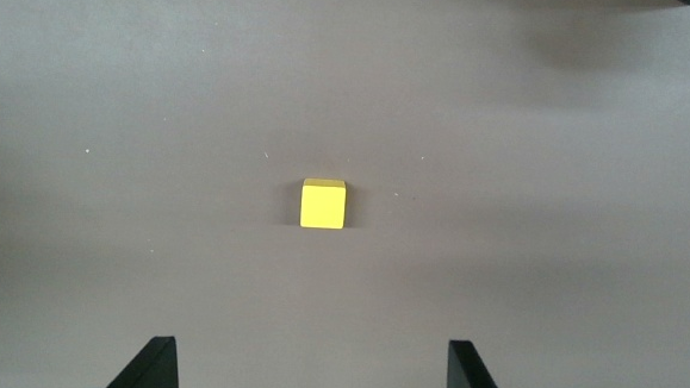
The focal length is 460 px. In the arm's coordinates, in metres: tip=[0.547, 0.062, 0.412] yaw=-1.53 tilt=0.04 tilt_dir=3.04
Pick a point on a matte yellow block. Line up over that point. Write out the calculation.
Matte yellow block: pixel (324, 196)
Where the gripper would land: (336, 182)
Gap right in the picture ≈ -0.014 m
Gap up in the picture ≈ -0.013 m
Picture right, in the arm's axes = (cos(yaw), sin(yaw)) = (cos(-1.53), sin(-1.53)) = (0.041, -0.999)
Picture up, in the arm's axes = (-sin(yaw), cos(yaw)) = (0.999, 0.041)
Move = gap right · picture right + gap up · picture up = -0.014 · (0.041, -0.999) + (-0.013) · (0.999, 0.041) = (-0.014, 0.013) m
Target = tip + move = (0.547, 0.062) + (-0.014, 0.013) = (0.533, 0.075) m
Distance to move = √((-0.014)² + 0.013²) = 0.019 m
Lined up already (within 0.02 m)? 0.019 < 0.02, so yes
